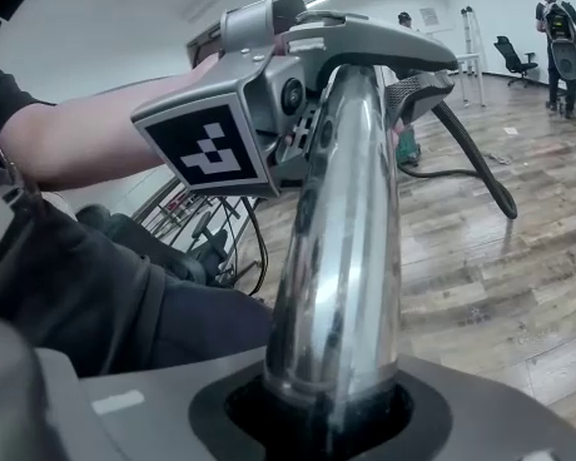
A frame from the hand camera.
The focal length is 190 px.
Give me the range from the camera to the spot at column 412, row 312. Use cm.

~68.8 cm.

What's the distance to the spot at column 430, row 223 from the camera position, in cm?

~95.7 cm.

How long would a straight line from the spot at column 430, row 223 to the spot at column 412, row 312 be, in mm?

~591 mm.

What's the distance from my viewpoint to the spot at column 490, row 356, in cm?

~36.1 cm.

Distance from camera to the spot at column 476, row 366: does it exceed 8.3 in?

Yes.

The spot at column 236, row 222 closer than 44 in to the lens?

No.

